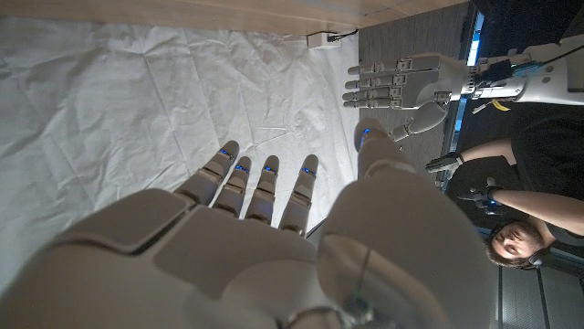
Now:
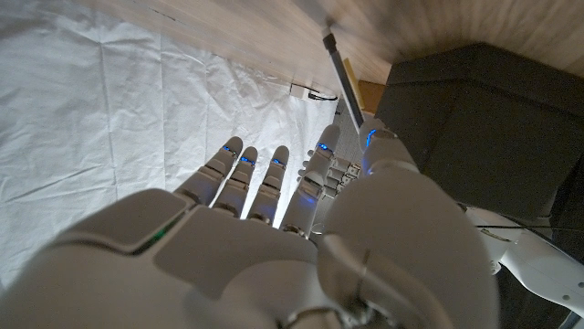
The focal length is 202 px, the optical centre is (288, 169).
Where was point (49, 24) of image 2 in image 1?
[105, 49]
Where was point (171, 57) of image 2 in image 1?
[197, 47]
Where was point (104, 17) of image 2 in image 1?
[138, 29]
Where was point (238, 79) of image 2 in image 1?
[258, 47]
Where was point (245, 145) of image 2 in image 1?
[282, 112]
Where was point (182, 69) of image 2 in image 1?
[209, 55]
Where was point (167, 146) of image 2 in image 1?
[218, 132]
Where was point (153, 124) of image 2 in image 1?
[202, 114]
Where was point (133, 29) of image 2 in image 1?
[162, 31]
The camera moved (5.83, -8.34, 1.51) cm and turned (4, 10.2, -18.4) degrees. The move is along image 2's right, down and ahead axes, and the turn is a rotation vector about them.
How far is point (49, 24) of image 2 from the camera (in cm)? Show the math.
Same point in image 1: (105, 49)
Lens distortion: small, but non-square pixels can throw off triangulation
Depth by eye ≈ 35.0 cm
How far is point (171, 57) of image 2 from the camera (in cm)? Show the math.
Same point in image 1: (197, 47)
Lens distortion: small, but non-square pixels can throw off triangulation
Depth by eye ≈ 50.5 cm
